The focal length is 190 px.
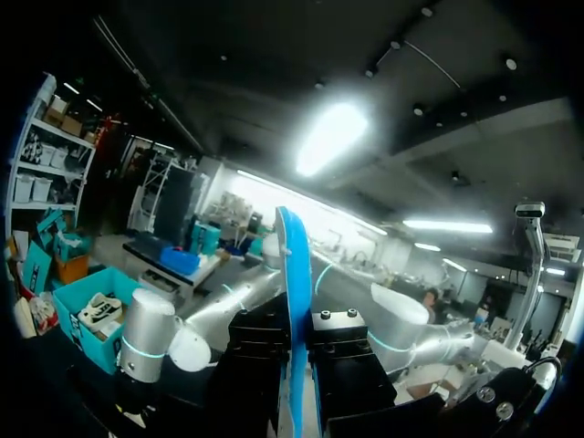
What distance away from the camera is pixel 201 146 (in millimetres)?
5423

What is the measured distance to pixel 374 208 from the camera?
554.7 cm

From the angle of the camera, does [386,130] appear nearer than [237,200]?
Yes

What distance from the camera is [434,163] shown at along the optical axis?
2.544 metres

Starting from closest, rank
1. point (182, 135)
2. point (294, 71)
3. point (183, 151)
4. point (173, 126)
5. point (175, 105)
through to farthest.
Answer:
1. point (294, 71)
2. point (175, 105)
3. point (173, 126)
4. point (182, 135)
5. point (183, 151)

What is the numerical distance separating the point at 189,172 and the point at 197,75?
6.906ft

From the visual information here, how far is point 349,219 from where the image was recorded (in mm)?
5579

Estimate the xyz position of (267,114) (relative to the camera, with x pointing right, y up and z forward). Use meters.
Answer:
(-0.536, 1.989, 3.038)

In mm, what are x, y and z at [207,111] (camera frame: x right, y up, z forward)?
(-1993, 2507, 3392)

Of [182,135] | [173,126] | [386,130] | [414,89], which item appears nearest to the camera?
[414,89]

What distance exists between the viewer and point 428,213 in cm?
448.4

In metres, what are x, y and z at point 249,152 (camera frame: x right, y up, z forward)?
(-1.367, 2.056, 5.110)

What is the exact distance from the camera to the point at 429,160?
2.530 m

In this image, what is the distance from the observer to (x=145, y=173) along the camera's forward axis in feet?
11.353

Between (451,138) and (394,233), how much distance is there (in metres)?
4.333

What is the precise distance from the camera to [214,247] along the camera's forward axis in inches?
81.53

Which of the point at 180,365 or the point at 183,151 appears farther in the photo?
the point at 183,151

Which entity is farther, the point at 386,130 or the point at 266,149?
the point at 266,149

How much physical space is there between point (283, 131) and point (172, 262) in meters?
3.130

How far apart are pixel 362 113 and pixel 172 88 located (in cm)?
357.9

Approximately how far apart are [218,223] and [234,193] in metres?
1.020

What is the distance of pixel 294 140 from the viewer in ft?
12.135

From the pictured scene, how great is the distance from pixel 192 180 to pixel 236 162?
13.472 feet
